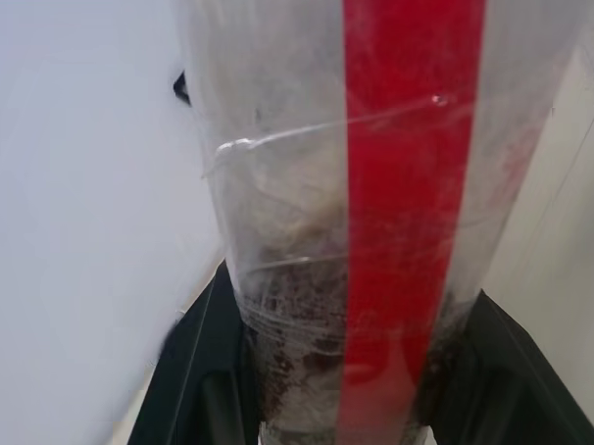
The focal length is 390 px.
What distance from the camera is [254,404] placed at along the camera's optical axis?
65 mm

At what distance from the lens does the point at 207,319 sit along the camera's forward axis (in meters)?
0.07

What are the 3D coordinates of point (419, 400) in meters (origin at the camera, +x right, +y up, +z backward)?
(0.021, -0.030, -0.066)

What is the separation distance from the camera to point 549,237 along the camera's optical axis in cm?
23.0

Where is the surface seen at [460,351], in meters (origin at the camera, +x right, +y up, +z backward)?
(0.027, -0.022, -0.064)

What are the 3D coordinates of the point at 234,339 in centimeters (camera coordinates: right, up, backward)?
(-1.0, -1.8, -6.1)

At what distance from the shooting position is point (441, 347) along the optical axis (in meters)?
0.06

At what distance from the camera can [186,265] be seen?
21.44 inches

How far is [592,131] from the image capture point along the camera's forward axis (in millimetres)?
239

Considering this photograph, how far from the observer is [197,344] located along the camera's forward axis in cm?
6.1

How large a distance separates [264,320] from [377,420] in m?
0.03

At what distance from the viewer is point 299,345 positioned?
0.06 m

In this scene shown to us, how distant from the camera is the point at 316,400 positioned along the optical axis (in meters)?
0.06
